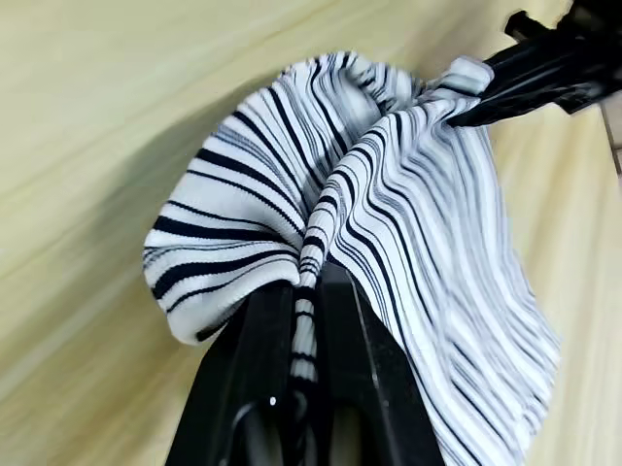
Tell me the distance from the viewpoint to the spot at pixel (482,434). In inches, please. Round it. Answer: Somewhere near 6 inches.
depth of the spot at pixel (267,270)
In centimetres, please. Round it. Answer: It's roughly 8 centimetres from the lens.
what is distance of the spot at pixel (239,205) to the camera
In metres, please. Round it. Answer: Looks like 0.09 metres.
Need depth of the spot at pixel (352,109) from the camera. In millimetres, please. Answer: 130 millimetres, roughly.
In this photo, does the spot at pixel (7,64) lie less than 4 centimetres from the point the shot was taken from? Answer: Nope
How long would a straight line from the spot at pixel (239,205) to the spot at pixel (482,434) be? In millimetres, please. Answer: Somewhere around 179 millimetres.
